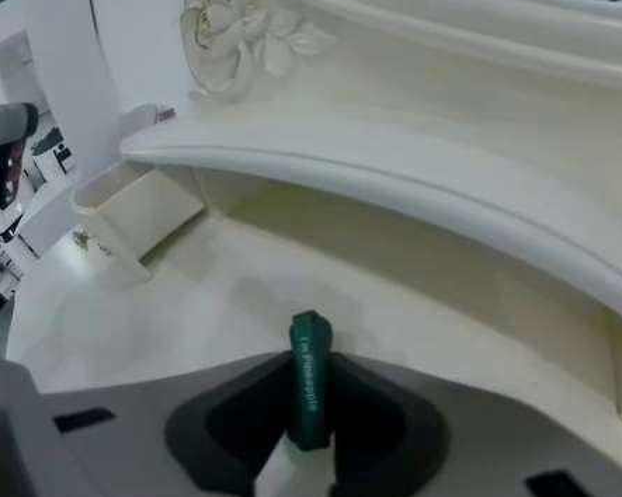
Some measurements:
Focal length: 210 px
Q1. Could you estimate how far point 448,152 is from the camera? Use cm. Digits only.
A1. 8.0

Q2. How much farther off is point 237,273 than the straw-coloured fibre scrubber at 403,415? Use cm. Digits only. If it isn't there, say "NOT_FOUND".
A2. NOT_FOUND

